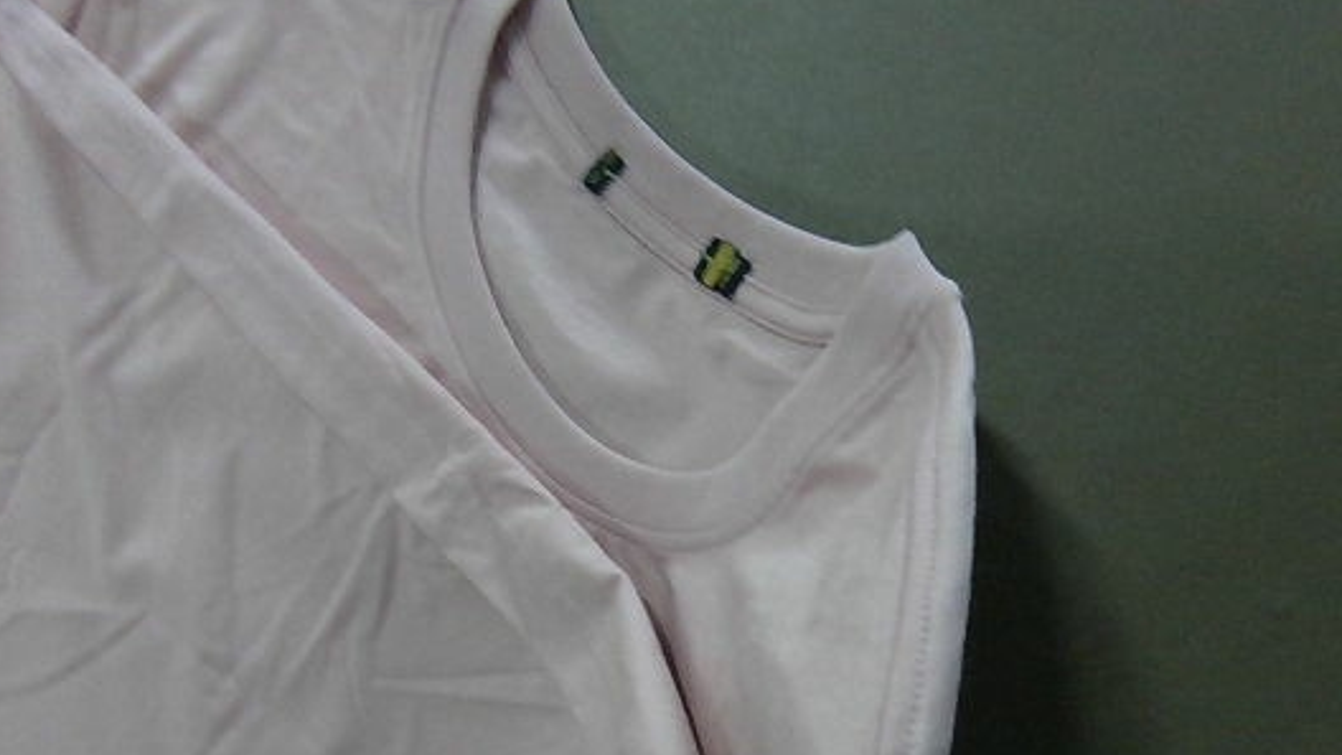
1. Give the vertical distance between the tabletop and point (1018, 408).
0.0 cm
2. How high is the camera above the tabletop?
29.8 cm
